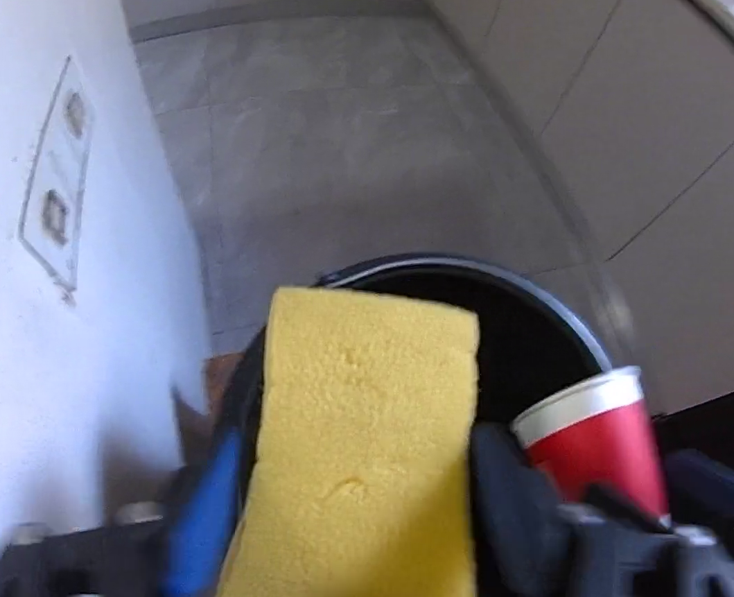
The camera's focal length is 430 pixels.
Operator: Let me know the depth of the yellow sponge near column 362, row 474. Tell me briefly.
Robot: About 92 mm.
